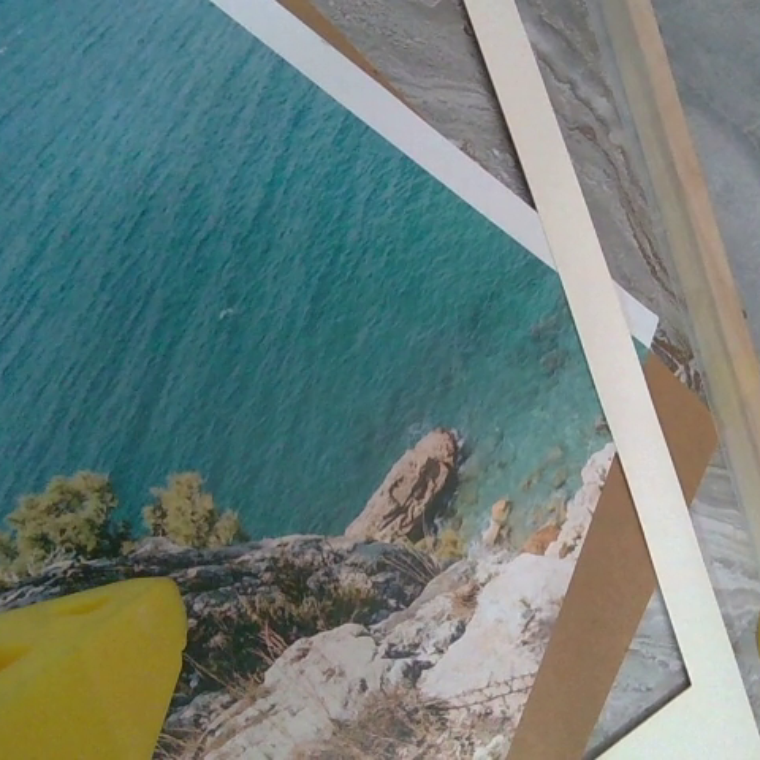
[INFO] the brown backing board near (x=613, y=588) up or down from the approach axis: down
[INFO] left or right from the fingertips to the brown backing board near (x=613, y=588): right
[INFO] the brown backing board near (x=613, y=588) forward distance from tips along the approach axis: 97 mm
